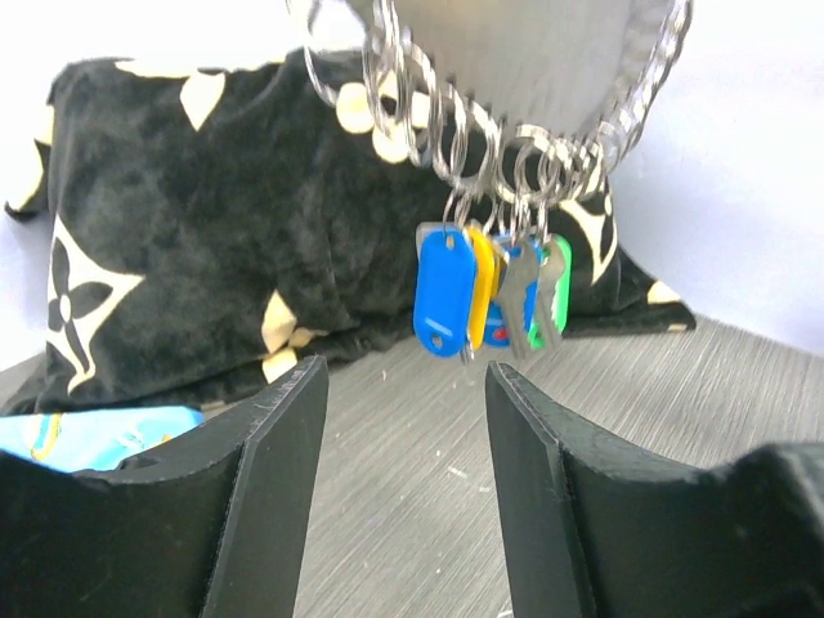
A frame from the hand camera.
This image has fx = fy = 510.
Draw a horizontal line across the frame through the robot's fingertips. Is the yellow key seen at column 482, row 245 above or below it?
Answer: Above.
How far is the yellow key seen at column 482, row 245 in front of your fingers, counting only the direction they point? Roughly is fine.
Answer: Approximately 36 mm.
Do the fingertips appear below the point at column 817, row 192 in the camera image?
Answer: Yes.
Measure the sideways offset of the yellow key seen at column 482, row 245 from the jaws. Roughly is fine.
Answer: Right 24 mm.
